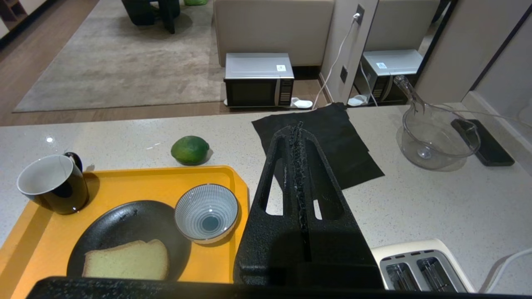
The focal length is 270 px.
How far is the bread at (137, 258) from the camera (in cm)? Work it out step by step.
Actual span ≈ 14.2 cm
Opposite edges: (85, 257), (169, 260)
Apparent span = √((169 - 85)² + (260 - 257)²) = 84 px
Depth = focal length × actual span / apparent span = 270 × 14.2 / 84 = 45.6 cm
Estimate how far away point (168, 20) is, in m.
2.70
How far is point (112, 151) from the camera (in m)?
0.64
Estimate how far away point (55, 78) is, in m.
2.17
